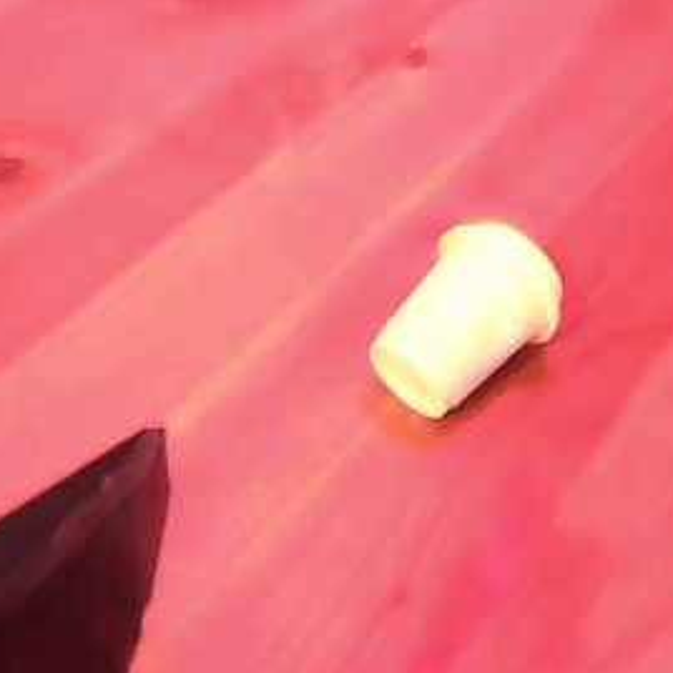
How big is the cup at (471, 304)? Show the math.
Real size ~ 5.1 cm
Edges: (379, 372), (543, 252)
Size in the image = sqrt((543 - 379)**2 + (372 - 252)**2) = 203 px
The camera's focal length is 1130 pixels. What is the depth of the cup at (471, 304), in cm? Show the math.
Distance from the camera = focal length * real size / size in the image = 1130 * 5.1 / 203 = 28.4 cm
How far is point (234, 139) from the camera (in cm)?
36.7
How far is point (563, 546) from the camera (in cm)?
25.3
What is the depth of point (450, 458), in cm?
27.1
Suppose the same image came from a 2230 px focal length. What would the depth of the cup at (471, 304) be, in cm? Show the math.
Distance from the camera = focal length * real size / size in the image = 2230 * 5.1 / 203 = 56.0 cm
